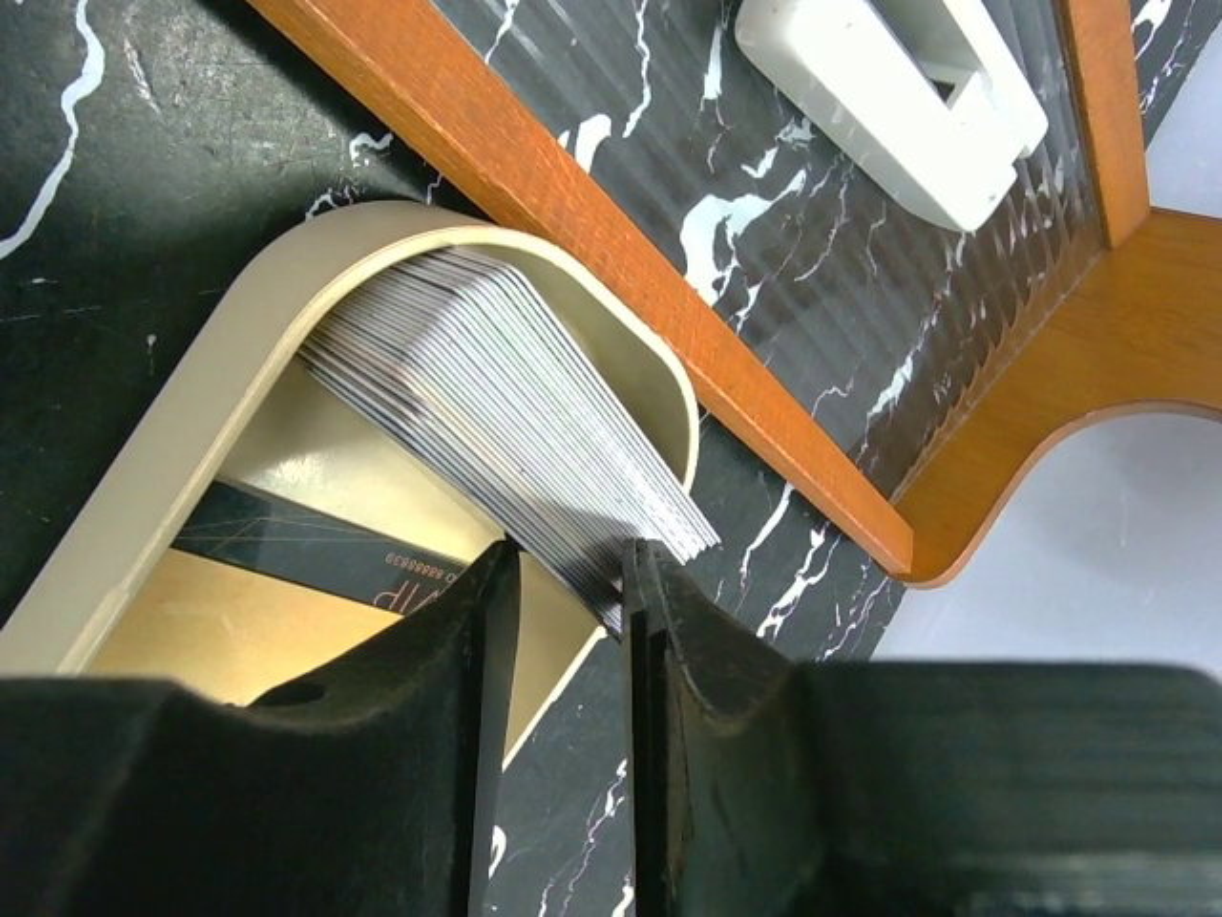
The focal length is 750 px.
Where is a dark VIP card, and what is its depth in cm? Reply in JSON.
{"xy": [252, 530], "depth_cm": 15.8}
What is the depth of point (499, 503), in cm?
13.2
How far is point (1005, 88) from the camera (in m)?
0.200
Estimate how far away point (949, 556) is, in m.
0.308
